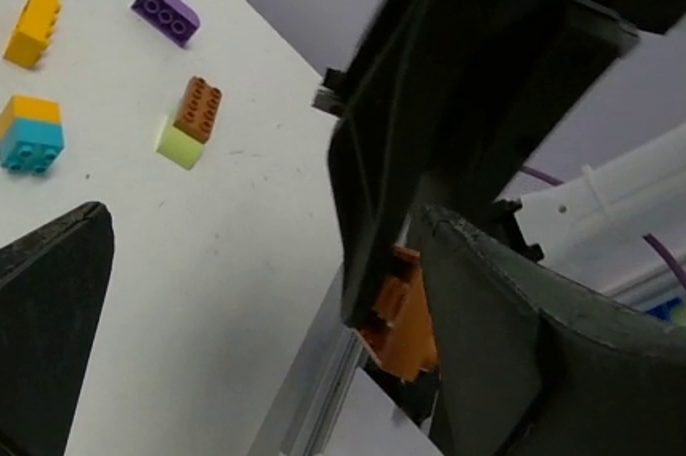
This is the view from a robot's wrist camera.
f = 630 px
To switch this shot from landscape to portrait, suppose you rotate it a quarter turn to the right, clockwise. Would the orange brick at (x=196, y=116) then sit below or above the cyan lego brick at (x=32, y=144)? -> below
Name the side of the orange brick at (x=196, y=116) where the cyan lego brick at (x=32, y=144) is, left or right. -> left
